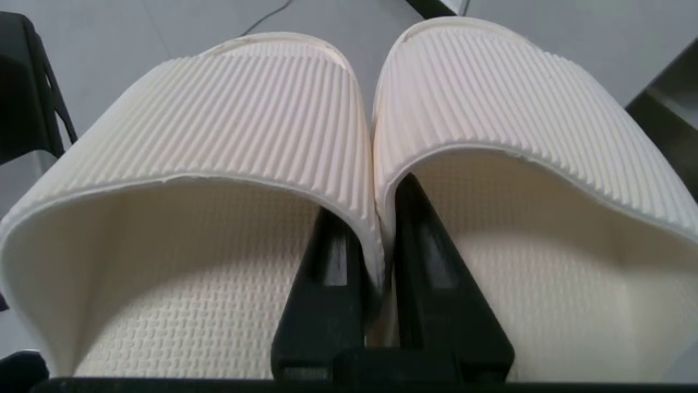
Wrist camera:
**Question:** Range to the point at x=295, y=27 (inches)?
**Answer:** 42.8 in

